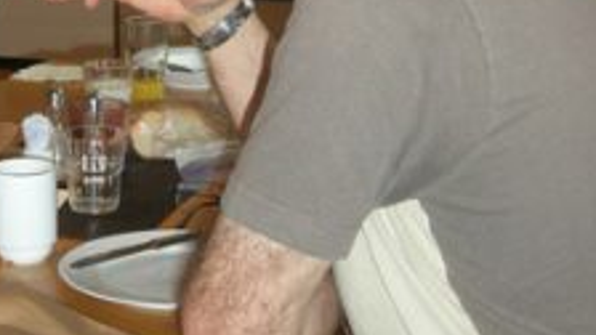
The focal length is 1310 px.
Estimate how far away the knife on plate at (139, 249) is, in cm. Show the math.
Opposite edges: (70, 264), (195, 233)
Physical size ≈ 13.8 cm
Size in the image = √((195 - 70)² + (264 - 233)²) = 129 px
Distance = focal length · physical size / size in the image = 1310 · 13.8 / 129 = 140.1 cm
